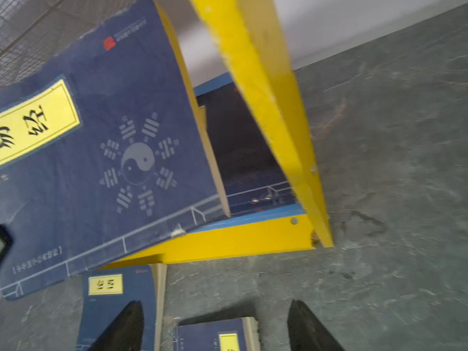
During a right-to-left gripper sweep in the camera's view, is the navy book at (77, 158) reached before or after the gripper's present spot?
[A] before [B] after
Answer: B
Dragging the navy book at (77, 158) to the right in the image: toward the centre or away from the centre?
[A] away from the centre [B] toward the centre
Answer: B
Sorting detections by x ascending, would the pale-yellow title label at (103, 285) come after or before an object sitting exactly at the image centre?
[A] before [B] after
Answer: A
